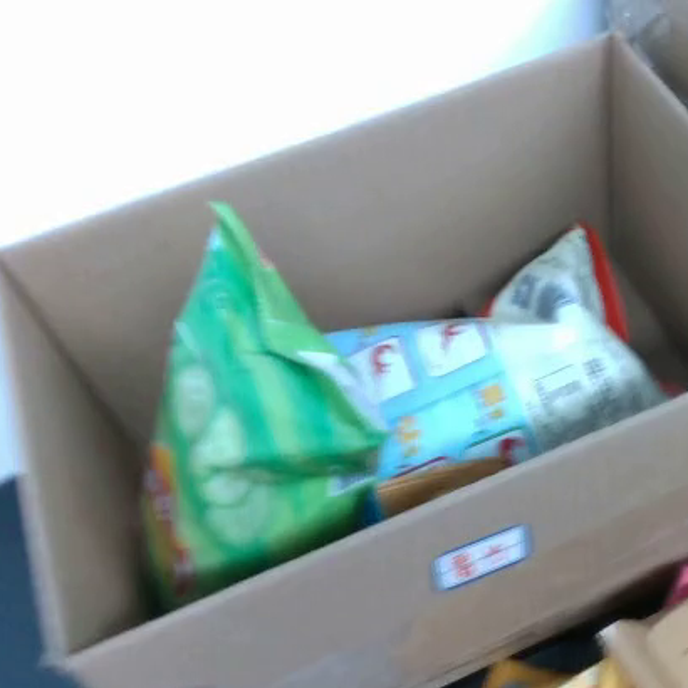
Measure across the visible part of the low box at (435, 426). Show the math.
Real span ~ 25.1 cm
Opposite edges: (333, 135), (514, 650)
Apparent span = sqrt((514 - 333)**2 + (650 - 135)**2) = 546 px
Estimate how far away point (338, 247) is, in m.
0.514
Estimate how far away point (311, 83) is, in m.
0.517
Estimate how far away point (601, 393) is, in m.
0.485
